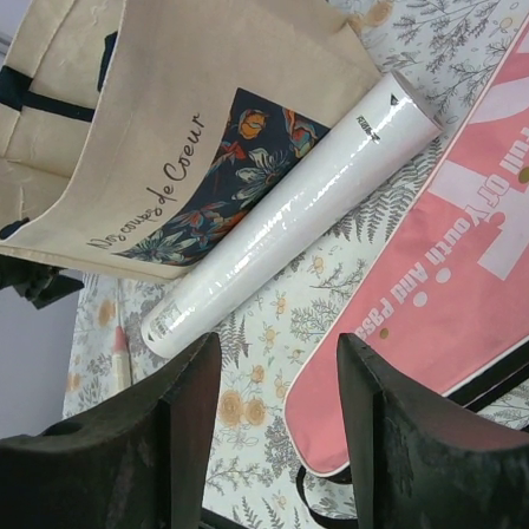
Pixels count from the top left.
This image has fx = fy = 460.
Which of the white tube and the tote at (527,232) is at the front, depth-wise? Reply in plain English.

In the depth comparison of the white tube and the tote at (527,232), the closer one is the tote.

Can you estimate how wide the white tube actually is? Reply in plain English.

The white tube is roughly 6.0 centimeters across.

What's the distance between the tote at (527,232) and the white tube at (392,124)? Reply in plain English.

Taking depth into account, the tote at (527,232) and the white tube at (392,124) are 12.9 centimeters apart.

